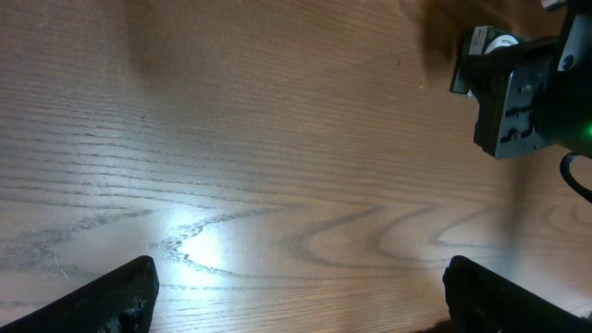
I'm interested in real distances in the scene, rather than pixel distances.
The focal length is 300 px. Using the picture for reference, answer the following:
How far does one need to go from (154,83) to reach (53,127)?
67 millimetres

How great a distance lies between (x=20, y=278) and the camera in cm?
21.0

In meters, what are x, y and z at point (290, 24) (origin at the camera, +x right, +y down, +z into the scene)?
(-0.005, -0.107, 0.225)

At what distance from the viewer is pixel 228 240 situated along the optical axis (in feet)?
0.868

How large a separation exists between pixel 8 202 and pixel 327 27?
253mm

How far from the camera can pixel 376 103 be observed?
0.278 meters

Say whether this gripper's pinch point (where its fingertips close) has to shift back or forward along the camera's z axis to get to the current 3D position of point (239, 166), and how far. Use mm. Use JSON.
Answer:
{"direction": "forward", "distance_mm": 151}

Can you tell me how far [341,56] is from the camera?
24.9 cm

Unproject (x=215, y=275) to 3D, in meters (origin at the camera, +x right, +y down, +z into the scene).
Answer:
(-0.075, 0.098, 0.271)

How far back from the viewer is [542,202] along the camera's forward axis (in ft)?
1.484

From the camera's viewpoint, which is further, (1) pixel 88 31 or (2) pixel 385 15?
(2) pixel 385 15

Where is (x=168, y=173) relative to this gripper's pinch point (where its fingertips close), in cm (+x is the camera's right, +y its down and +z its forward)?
(-9.6, -2.9, 13.1)

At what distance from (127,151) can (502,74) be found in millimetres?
251

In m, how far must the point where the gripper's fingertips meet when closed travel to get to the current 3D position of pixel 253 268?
0.204

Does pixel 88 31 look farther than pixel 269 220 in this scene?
No

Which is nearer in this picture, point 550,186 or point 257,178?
point 257,178

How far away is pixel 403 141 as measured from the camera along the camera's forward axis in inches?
12.05

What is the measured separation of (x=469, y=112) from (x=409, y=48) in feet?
0.378

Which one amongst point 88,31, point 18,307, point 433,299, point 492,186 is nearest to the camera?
point 88,31

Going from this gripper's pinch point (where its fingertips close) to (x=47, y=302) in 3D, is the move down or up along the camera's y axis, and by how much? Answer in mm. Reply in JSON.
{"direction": "down", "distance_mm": 67}

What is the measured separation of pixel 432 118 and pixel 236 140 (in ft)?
0.669

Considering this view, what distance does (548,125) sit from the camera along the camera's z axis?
0.595 feet

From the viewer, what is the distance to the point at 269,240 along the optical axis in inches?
11.08

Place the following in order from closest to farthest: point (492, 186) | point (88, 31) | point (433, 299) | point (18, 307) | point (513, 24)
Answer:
point (88, 31), point (18, 307), point (513, 24), point (492, 186), point (433, 299)

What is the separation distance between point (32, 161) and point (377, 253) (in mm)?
322

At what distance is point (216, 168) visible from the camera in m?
0.239

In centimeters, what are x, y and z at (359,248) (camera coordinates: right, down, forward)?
(6.8, 9.0, 33.2)
